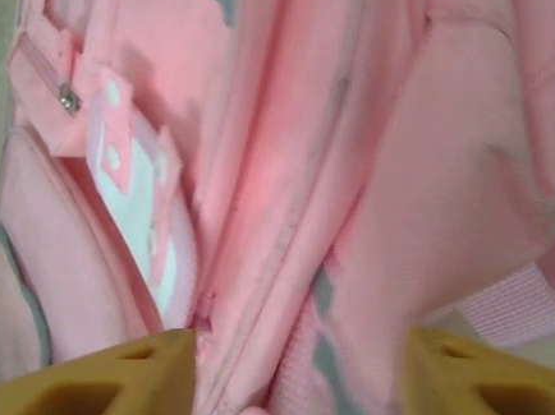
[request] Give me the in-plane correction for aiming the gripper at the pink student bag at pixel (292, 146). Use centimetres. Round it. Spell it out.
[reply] Left zero centimetres, up two centimetres
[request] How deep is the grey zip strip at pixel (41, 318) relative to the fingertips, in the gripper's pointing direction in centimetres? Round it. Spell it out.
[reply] Fourteen centimetres
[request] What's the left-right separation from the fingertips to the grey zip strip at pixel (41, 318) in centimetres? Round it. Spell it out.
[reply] Left fourteen centimetres
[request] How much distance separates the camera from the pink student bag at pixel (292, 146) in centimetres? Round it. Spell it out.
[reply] Thirteen centimetres
